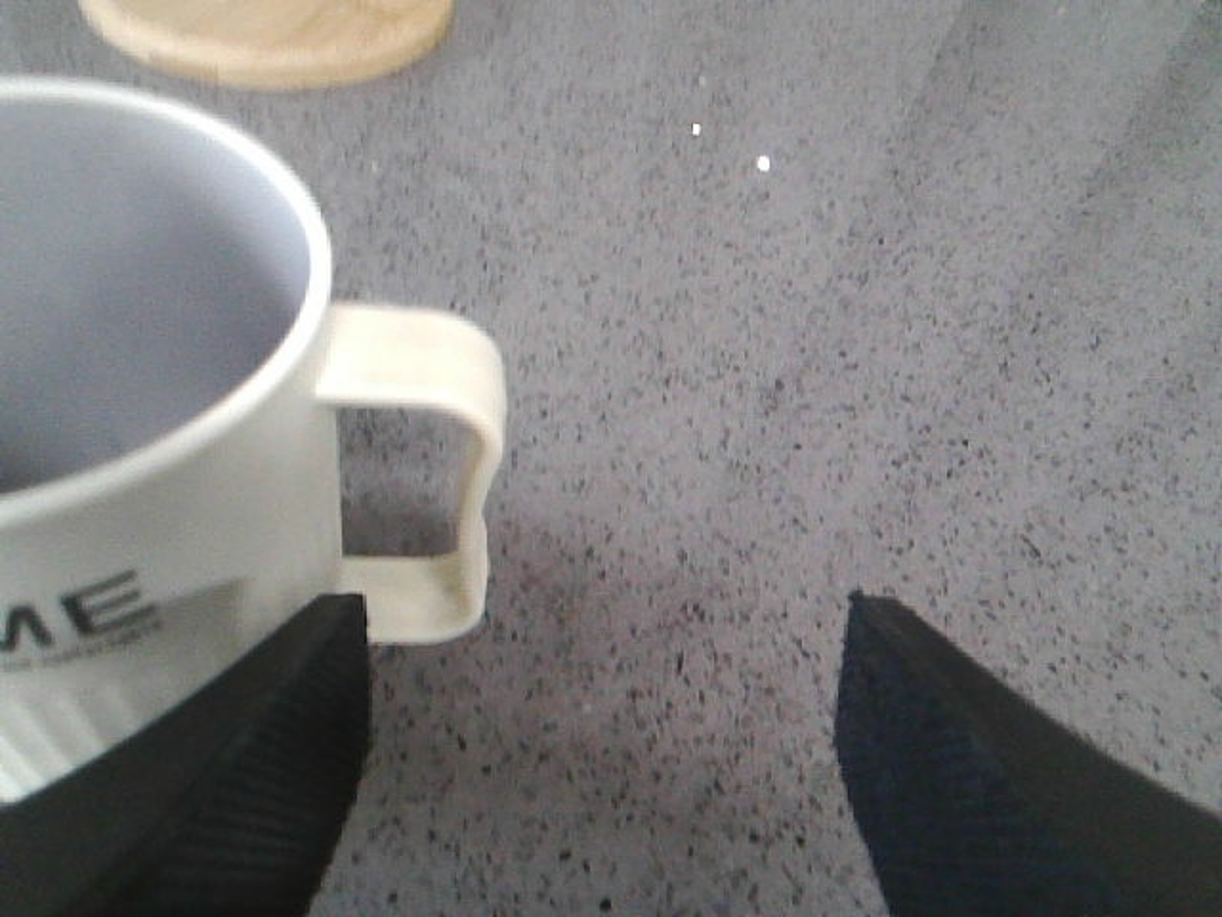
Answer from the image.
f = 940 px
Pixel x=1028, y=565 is 0.0 cm above the counter.
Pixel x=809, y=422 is 0.0 cm above the counter.
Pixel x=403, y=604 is 1.6 cm above the counter.
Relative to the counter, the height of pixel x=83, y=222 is 7.4 cm.
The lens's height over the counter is 18.8 cm.
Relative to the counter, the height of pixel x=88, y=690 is 5.4 cm.
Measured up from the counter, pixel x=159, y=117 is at 9.6 cm.
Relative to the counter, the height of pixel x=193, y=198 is 8.4 cm.
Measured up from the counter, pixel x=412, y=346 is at 8.6 cm.
